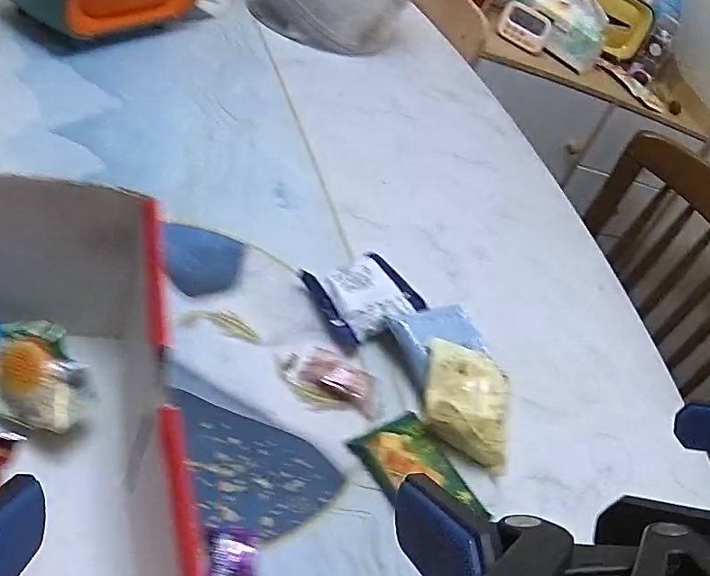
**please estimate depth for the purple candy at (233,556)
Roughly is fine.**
31 cm

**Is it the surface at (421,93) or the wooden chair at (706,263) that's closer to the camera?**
the surface at (421,93)

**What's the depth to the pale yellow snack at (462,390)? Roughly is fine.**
41 cm

